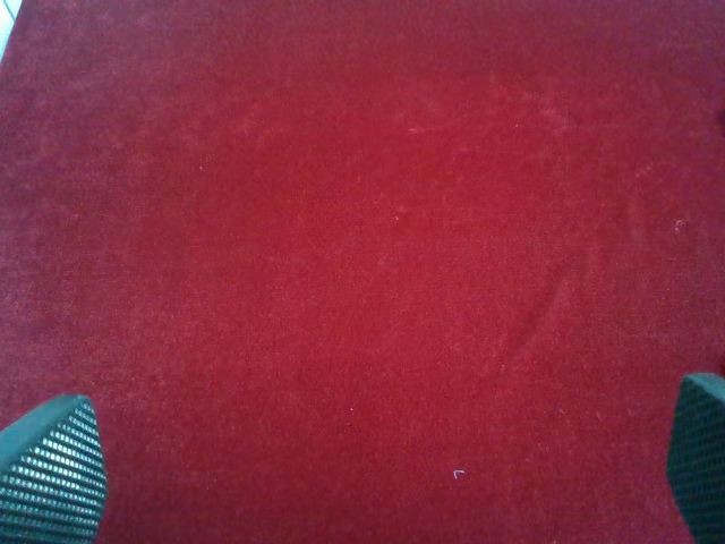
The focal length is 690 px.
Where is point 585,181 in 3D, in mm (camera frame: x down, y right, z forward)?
(-61, 147, 465)

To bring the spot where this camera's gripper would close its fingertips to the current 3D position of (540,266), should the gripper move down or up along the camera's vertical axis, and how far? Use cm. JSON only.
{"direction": "up", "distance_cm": 3.2}

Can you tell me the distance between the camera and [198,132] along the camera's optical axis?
49.9 cm

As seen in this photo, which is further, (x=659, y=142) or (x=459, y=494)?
(x=659, y=142)

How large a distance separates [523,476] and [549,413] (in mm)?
39

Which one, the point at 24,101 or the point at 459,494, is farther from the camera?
the point at 24,101

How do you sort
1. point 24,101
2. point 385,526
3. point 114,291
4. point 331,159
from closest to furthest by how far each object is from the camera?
point 385,526 → point 114,291 → point 331,159 → point 24,101

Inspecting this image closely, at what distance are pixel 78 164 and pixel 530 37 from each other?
1.155 feet

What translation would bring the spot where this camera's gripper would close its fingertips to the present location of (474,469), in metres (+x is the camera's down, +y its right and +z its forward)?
(0.074, 0.052, 0.240)

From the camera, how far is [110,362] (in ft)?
1.310

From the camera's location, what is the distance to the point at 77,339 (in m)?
0.408

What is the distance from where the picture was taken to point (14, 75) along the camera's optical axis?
53.5 cm

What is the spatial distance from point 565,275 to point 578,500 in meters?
0.136

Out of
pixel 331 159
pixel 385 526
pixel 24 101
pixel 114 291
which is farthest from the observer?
pixel 24 101

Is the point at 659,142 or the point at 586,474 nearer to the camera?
the point at 586,474

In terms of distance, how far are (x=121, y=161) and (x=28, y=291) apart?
0.112m

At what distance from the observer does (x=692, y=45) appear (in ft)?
1.760

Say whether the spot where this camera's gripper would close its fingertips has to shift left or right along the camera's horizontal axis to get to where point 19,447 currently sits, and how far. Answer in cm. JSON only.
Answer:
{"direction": "left", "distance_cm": 5.2}

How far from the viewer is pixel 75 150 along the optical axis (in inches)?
19.31

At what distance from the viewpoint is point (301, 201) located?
1.518 ft

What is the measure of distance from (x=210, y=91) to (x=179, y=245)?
0.142 metres

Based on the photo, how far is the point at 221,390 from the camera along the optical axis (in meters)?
0.388

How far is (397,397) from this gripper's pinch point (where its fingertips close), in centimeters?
26.7

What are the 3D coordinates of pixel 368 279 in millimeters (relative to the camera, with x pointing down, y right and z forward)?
(4, 2, 427)

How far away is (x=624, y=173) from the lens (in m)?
0.468

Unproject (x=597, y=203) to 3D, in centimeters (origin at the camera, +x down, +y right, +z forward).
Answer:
(-4.6, 15.2, 45.5)

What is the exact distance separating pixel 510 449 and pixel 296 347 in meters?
0.132
